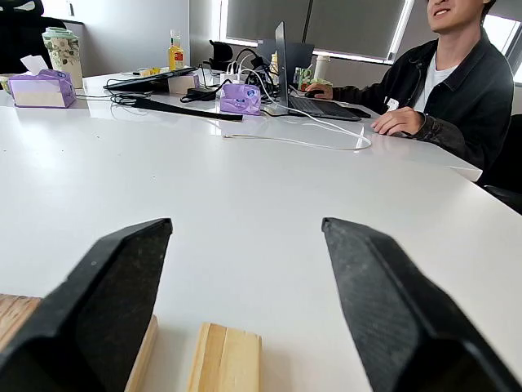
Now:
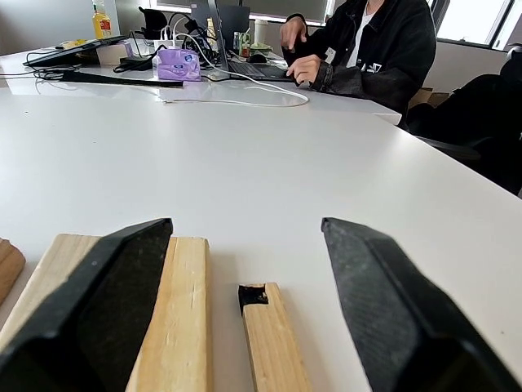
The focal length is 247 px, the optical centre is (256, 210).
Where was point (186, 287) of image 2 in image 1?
out of view
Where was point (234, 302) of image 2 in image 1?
out of view
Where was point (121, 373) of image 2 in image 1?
on the gripper
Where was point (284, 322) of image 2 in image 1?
out of view
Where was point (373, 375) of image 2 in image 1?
on the gripper
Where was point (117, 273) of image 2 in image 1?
on the gripper
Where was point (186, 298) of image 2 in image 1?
out of view
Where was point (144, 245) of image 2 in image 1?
on the gripper
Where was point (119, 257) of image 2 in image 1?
on the gripper
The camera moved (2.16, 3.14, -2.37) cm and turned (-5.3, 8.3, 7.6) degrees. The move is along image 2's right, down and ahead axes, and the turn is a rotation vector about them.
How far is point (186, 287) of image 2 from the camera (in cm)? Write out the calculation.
Same point in image 1: out of view, so can't triangulate
Estimated depth ~ 13.0 cm
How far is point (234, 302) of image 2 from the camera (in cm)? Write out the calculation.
Same point in image 1: out of view, so can't triangulate
Estimated depth ~ 14.7 cm
